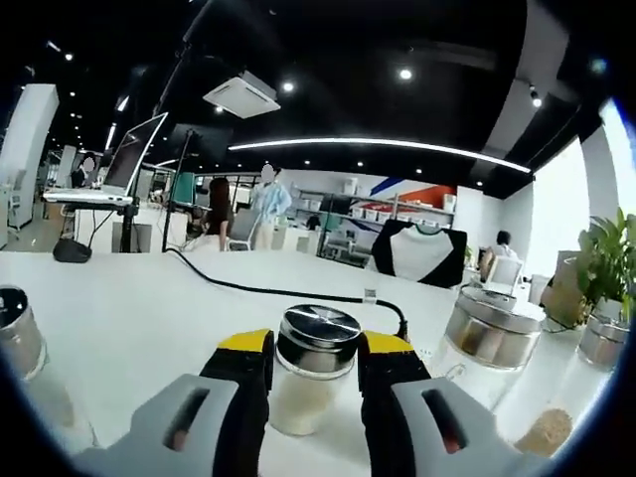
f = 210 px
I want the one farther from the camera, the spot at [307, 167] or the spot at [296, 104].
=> The spot at [307, 167].
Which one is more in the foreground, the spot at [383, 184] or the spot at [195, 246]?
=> The spot at [195, 246].
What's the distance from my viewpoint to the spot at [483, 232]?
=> 11.6ft.
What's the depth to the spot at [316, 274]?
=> 2.0ft.
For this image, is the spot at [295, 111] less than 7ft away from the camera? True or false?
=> False.
